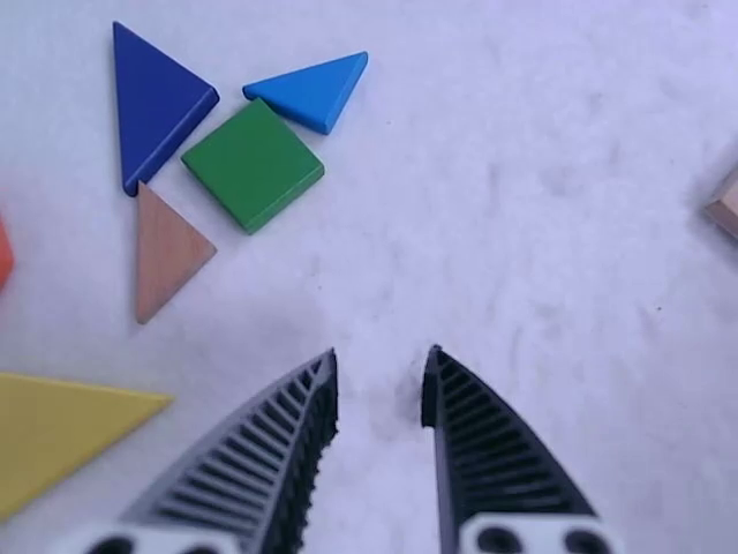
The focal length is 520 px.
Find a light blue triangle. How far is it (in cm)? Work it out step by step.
Location: (309, 91)
Endpoints: (303, 69), (321, 134)
Size in the image = sqrt((321 - 303)**2 + (134 - 69)**2) = 67 px
Real size ~ 2.6 cm
Distance = focal length * real size / size in the image = 520 * 2.6 / 67 = 20.2 cm
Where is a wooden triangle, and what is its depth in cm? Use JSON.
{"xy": [167, 247], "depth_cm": 17.8}
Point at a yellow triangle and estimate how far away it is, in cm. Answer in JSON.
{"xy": [58, 428], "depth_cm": 16.4}
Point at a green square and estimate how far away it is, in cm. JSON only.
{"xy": [251, 165], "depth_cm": 18.3}
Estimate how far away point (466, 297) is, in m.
0.181
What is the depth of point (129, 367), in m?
0.175
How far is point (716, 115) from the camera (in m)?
0.197
